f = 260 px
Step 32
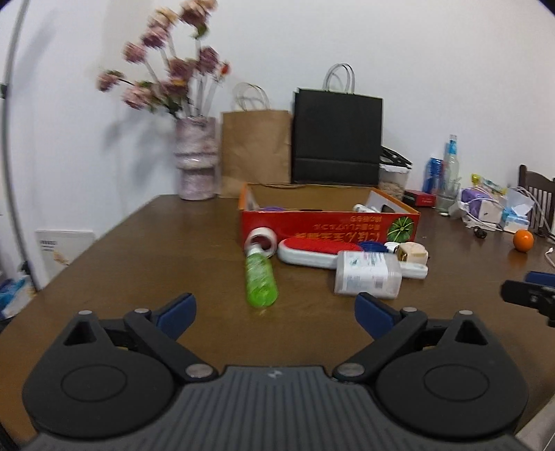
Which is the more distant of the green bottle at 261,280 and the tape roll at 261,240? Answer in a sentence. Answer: Of the green bottle at 261,280 and the tape roll at 261,240, the one with the larger depth is the tape roll.
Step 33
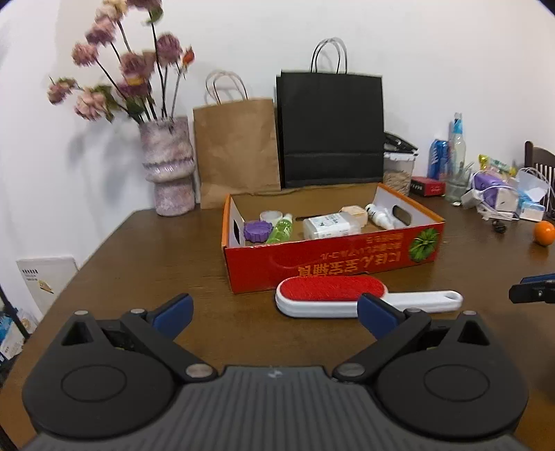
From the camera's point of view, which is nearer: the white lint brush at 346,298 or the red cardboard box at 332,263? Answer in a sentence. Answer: Between the white lint brush at 346,298 and the red cardboard box at 332,263, the one closer to the camera is the white lint brush.
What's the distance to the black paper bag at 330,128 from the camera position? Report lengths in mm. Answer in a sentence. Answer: Measured from the camera, the black paper bag at 330,128 is 563 millimetres away.
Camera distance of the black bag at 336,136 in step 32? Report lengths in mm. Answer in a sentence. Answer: The distance between the lens and the black bag at 336,136 in step 32 is 674 millimetres.
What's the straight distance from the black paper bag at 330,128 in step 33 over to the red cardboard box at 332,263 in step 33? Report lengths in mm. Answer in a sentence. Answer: The vector from the black paper bag at 330,128 in step 33 to the red cardboard box at 332,263 in step 33 has a length of 369 millimetres.
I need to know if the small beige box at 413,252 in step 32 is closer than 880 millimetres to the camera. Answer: yes
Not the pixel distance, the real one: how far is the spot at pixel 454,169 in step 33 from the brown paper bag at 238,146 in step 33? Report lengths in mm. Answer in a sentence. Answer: Measured point to point, the spot at pixel 454,169 in step 33 and the brown paper bag at 238,146 in step 33 are 667 millimetres apart.
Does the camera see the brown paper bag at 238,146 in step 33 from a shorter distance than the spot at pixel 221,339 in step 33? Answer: no
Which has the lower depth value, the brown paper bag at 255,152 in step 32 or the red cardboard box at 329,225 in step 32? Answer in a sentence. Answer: Measured from the camera, the closer of the brown paper bag at 255,152 in step 32 and the red cardboard box at 329,225 in step 32 is the red cardboard box.
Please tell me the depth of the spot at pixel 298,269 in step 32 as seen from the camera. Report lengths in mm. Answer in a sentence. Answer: The picture puts the spot at pixel 298,269 in step 32 at a depth of 381 millimetres.
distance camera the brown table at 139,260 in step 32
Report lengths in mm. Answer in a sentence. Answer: The picture puts the brown table at 139,260 in step 32 at a depth of 384 millimetres.
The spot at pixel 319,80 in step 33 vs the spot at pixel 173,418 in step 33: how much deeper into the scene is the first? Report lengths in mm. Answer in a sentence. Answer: The camera's distance to the spot at pixel 319,80 in step 33 is greater than its distance to the spot at pixel 173,418 in step 33 by 479 millimetres.
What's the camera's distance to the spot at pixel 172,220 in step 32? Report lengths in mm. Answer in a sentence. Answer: The spot at pixel 172,220 in step 32 lies at roughly 566 millimetres from the camera.
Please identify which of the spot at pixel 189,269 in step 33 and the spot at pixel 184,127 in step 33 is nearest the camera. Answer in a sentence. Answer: When the spot at pixel 189,269 in step 33 and the spot at pixel 184,127 in step 33 are compared by distance to the camera, the closer is the spot at pixel 189,269 in step 33.
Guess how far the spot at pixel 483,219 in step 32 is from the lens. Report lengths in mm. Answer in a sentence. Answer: The picture puts the spot at pixel 483,219 in step 32 at a depth of 582 millimetres.
